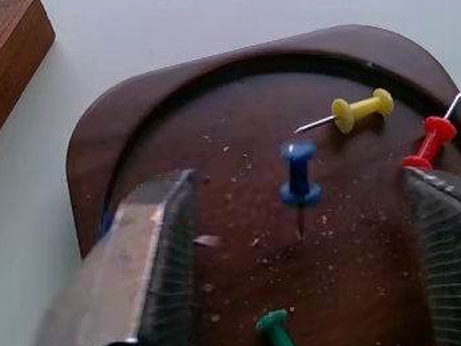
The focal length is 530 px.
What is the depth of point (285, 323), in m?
0.107
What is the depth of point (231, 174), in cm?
12.3
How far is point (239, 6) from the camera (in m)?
0.155
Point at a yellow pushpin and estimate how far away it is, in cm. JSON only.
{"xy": [345, 112], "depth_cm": 12.5}
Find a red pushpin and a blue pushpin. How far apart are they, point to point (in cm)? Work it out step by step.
Red pushpin: at (440, 130), depth: about 12.3 cm
Blue pushpin: at (301, 194), depth: about 11.9 cm
Gap across the image: about 3.6 cm
Depth gap = 12.3 - 11.9 = 0.4 cm
Total distance = sqrt(gap across the image^2 + depth gap^2) = sqrt(3.6^2 + 0.4^2) = 3.6 cm
